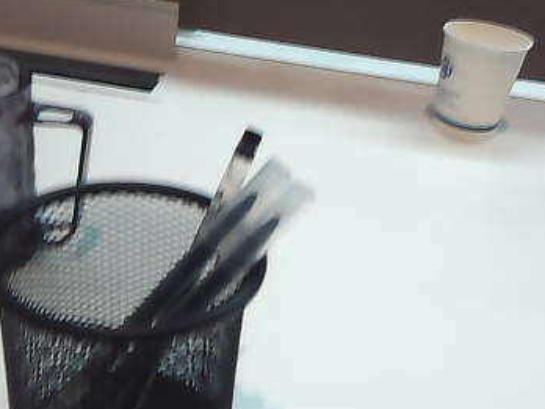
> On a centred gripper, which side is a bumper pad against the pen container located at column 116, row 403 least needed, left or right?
Right.
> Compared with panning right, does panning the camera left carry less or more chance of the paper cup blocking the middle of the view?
Less.
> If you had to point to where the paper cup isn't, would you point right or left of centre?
Left.
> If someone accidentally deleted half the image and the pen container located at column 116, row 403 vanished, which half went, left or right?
Left.
